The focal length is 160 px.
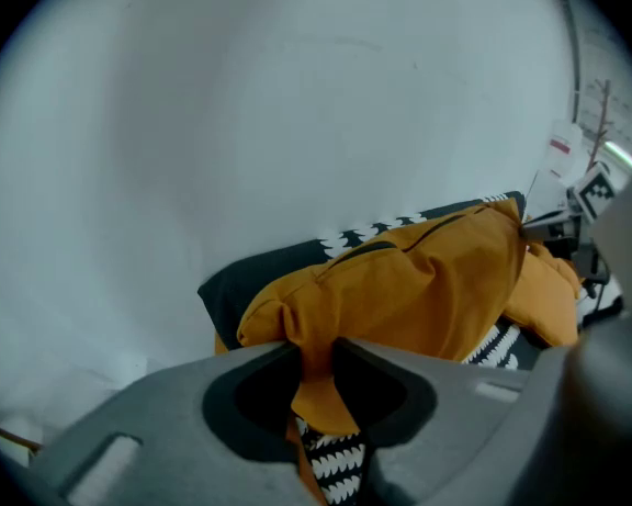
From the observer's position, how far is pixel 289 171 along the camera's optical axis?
0.198 metres

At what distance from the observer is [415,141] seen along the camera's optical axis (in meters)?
0.226

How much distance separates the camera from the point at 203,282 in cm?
24.2

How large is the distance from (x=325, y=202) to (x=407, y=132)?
0.588 feet

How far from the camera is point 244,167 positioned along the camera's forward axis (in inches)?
6.91

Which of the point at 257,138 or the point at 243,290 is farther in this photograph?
the point at 243,290

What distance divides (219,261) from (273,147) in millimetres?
179

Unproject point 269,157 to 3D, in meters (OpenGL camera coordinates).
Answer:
(-0.055, 0.114, -0.180)

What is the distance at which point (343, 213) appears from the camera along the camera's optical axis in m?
0.266

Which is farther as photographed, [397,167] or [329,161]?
[397,167]

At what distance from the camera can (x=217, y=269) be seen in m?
0.239

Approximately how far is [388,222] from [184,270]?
36.8cm

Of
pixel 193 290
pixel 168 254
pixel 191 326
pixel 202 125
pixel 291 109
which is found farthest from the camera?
pixel 191 326

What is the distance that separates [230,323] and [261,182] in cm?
20.4

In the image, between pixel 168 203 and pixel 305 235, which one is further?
pixel 305 235

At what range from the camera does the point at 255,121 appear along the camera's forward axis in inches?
5.90

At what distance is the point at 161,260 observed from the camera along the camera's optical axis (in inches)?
7.65

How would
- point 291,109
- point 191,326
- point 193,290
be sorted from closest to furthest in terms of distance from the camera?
1. point 291,109
2. point 193,290
3. point 191,326

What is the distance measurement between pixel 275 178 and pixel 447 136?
336 mm

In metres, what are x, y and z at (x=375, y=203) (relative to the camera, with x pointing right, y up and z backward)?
(0.104, 0.087, -0.277)

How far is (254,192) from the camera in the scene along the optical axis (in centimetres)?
19.8

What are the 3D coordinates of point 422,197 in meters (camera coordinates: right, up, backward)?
(0.225, 0.120, -0.308)

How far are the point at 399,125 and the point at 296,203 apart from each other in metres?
0.200
